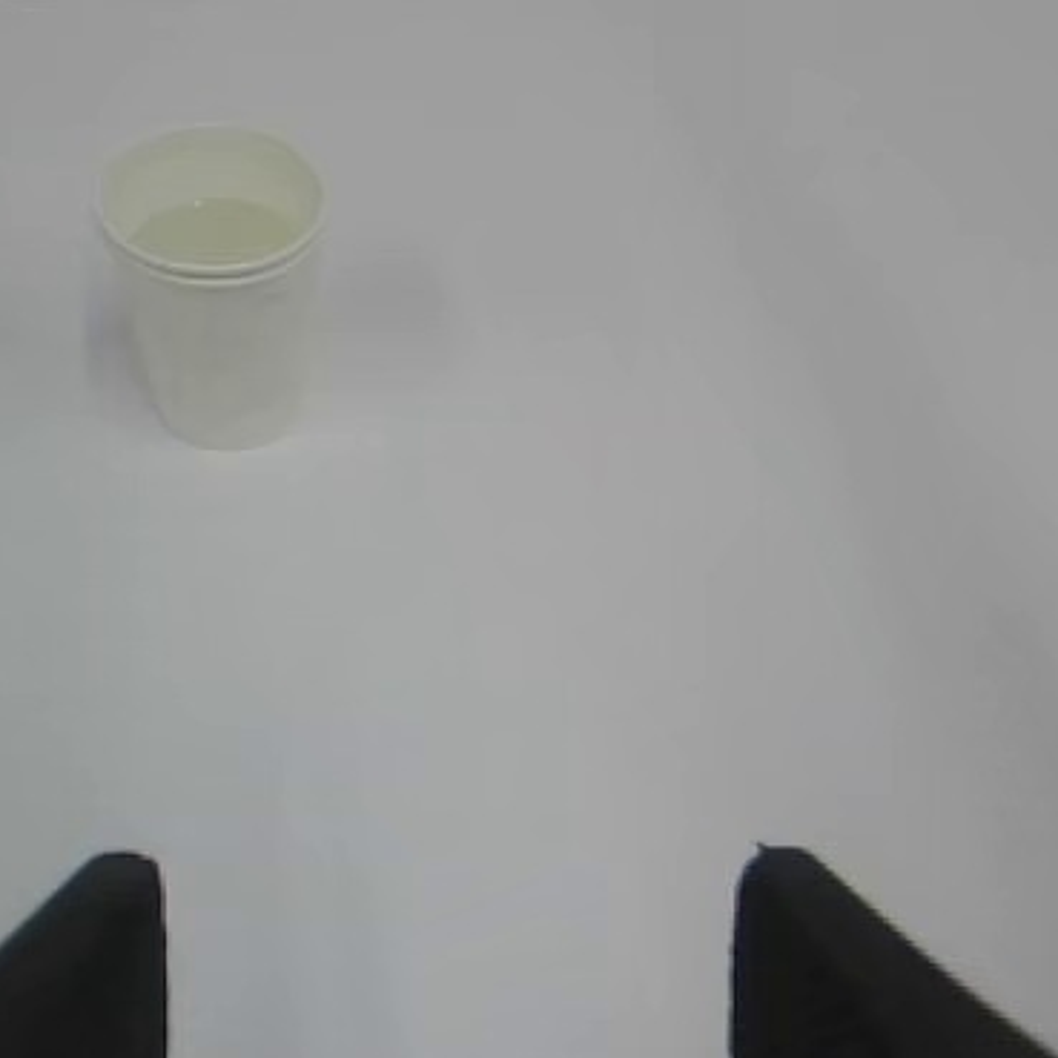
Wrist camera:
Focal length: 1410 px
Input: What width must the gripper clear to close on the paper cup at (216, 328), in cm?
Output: Best guess: 5.8 cm.
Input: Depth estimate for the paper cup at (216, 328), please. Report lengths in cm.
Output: It's 42.9 cm away.
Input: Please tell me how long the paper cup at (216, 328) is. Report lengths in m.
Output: That's around 0.101 m.
